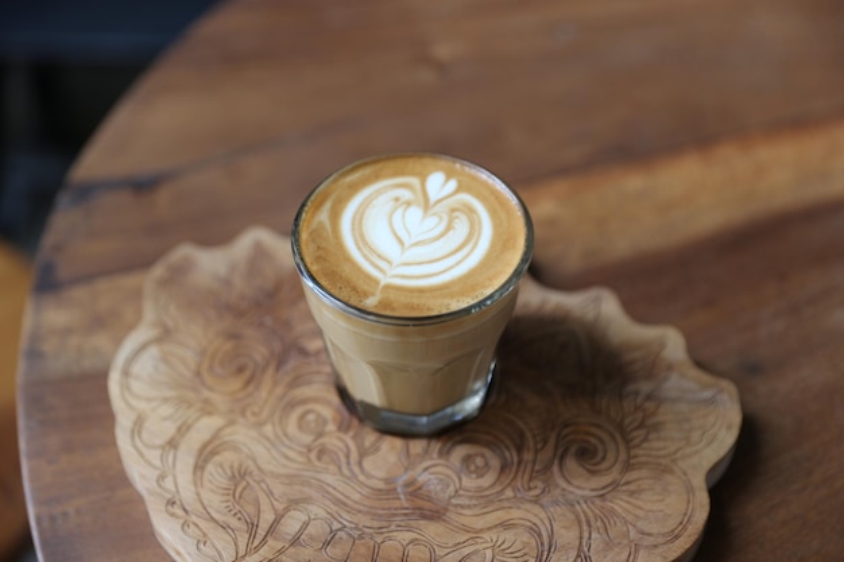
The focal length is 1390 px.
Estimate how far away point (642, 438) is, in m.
0.518
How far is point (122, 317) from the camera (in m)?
0.570
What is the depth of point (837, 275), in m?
0.595
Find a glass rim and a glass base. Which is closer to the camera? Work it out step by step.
Glass rim: pixel (430, 317), depth ~ 47.3 cm
Glass base: pixel (415, 419), depth ~ 53.1 cm
Compare the depths: 47.3 < 53.1
Closer to the camera: glass rim
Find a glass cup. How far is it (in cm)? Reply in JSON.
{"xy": [410, 278], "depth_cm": 49.7}
